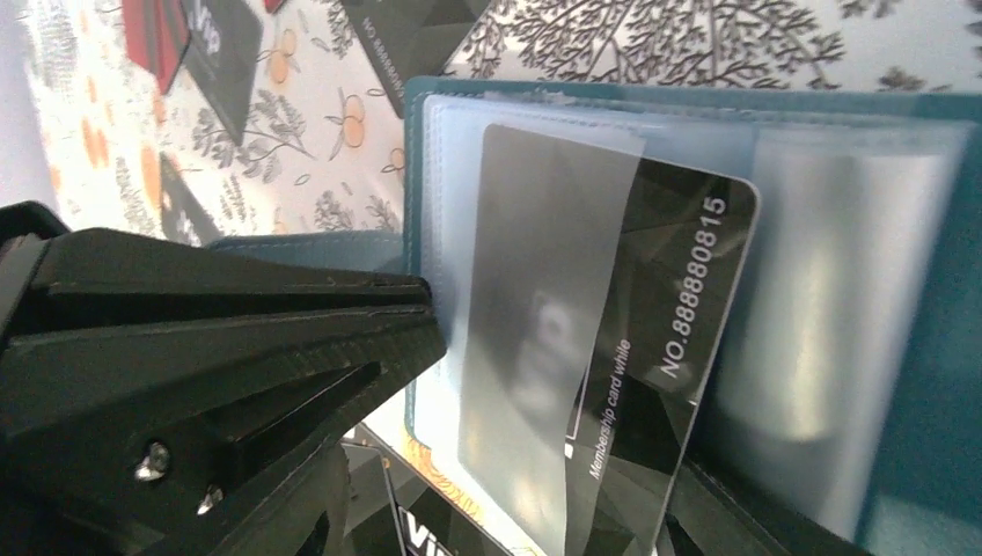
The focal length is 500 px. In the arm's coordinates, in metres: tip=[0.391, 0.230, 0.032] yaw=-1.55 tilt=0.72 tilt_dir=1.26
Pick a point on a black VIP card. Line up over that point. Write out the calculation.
Black VIP card: at (233, 26)
Going straight down, the gripper lands at: (532, 439)
Offset right in the picture ≈ -0.149 m
Offset up in the picture ≈ 0.108 m
Picture right, in the arm's axes = (cos(yaw), sin(yaw)) = (cos(-1.55), sin(-1.55)) = (0.021, -1.000)
Picture up, in the arm's axes = (-sin(yaw), cos(yaw)) = (1.000, 0.021)
Move = offset right × picture right + offset up × picture up = -0.149 × (0.021, -1.000) + 0.108 × (1.000, 0.021) = (0.105, 0.151) m
Target = tip + move = (0.391, 0.230) + (0.105, 0.151) = (0.496, 0.381) m
Distance to move = √(0.105² + 0.151²) = 0.184 m
Lined up before the move (within 0.02 m)? 0.184 ≥ 0.02, so no
